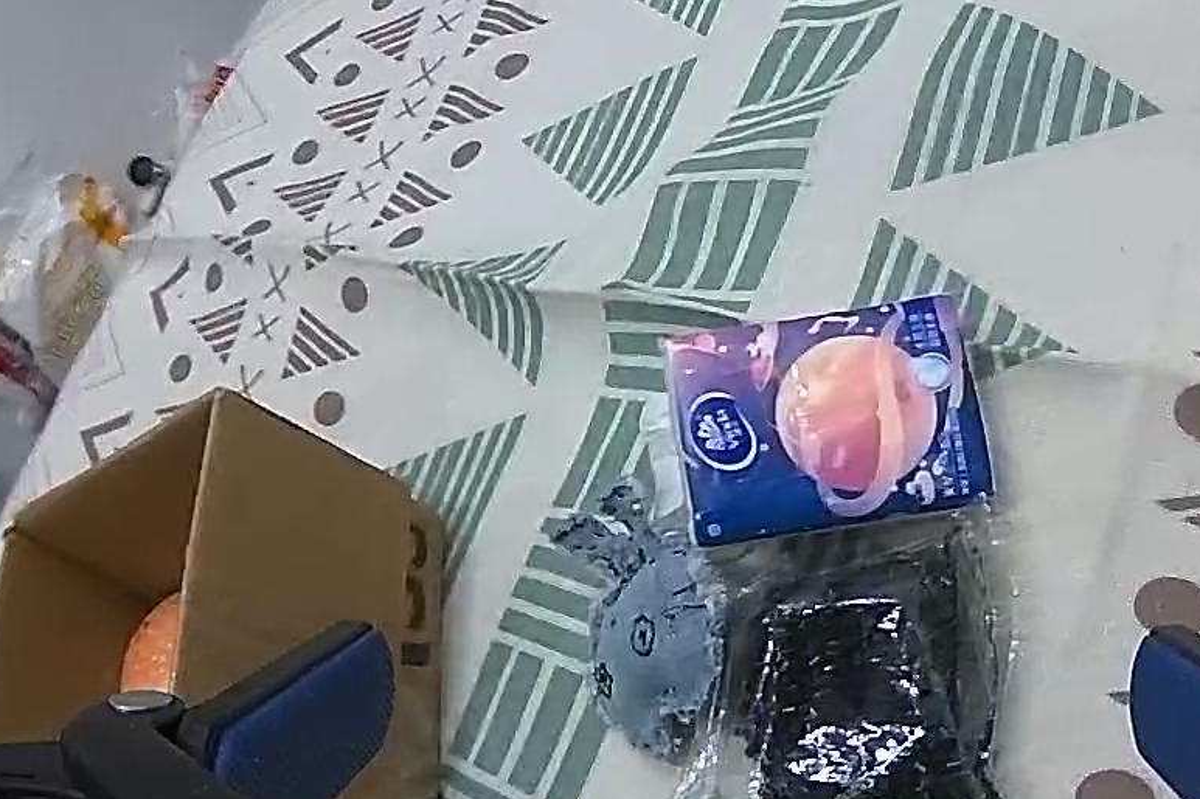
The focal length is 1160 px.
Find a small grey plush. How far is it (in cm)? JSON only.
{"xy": [655, 649], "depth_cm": 26.8}
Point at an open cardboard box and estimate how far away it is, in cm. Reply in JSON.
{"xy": [291, 525], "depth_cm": 30.2}
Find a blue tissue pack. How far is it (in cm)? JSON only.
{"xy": [826, 424], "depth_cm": 26.4}
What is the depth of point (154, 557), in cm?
37.2
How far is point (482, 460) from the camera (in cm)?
37.6
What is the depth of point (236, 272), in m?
0.491
